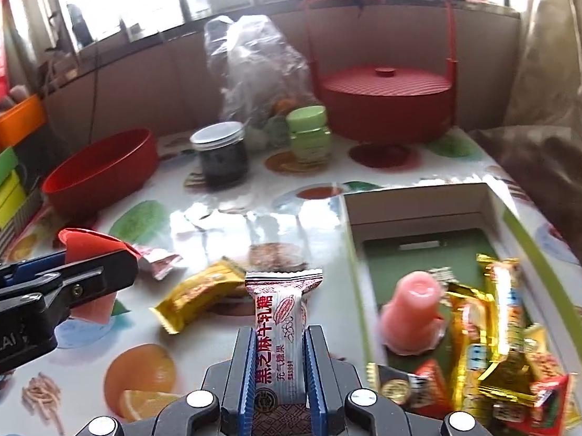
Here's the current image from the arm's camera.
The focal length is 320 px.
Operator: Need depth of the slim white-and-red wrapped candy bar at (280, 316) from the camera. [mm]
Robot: about 119 mm
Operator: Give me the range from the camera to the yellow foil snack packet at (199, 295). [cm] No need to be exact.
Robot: about 24 cm
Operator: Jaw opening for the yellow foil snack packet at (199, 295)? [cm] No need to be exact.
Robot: about 3 cm
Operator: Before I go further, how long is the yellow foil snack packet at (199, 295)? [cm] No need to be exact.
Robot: about 8 cm
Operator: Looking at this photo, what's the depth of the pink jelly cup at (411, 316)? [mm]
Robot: about 177 mm
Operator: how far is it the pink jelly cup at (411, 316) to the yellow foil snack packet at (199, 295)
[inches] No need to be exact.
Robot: about 6 in
